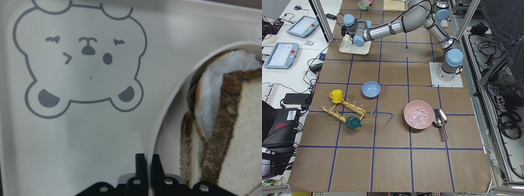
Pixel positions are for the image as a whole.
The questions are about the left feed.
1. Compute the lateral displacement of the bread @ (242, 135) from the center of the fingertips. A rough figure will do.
8 centimetres to the right
